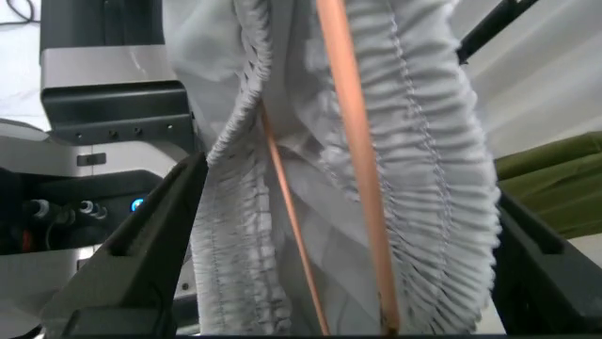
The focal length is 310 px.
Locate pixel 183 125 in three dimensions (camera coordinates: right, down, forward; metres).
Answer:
(-0.137, -0.051, 0.355)

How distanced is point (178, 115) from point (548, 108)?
1323 millimetres

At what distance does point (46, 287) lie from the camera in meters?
0.26

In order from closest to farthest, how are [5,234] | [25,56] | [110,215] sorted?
[5,234], [110,215], [25,56]

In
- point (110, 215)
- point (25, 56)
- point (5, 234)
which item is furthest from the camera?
point (25, 56)

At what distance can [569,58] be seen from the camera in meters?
1.05

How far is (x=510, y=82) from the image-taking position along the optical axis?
125.4cm

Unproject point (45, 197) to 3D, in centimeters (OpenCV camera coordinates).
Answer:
(-24.9, 2.8, 29.1)

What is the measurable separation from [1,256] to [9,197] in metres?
0.05

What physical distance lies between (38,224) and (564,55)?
1.49 meters

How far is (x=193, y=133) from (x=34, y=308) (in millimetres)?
217

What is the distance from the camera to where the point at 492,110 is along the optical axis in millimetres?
1346

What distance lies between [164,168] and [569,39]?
1376 millimetres

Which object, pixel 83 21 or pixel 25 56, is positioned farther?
pixel 25 56

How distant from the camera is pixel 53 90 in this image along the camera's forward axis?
31.9 centimetres

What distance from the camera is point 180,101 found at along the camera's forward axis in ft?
1.16

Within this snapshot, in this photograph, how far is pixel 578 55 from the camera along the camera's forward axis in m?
1.03

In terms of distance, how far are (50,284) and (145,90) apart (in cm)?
21.1

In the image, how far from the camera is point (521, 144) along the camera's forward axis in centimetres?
121.5

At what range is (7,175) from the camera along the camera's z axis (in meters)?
0.24

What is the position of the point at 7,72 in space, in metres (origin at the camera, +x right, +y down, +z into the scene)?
(-0.938, -0.310, 0.955)

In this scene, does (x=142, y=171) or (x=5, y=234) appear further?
(x=142, y=171)

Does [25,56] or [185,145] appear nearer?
[185,145]
